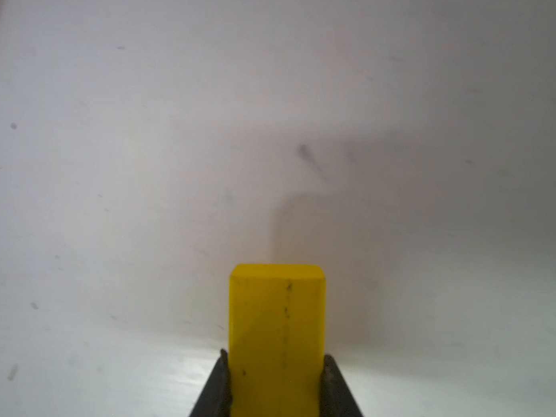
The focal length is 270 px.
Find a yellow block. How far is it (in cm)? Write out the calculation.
Location: (275, 293)
Edges: (228, 361), (322, 363)
Apparent span = √((322 - 228)² + (363 - 361)²) = 94 px
True span ≈ 2.8 cm
Depth = focal length × true span / apparent span = 270 × 2.8 / 94 = 8.0 cm
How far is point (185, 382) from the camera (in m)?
0.116
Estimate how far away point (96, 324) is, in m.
0.117
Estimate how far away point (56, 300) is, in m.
0.118
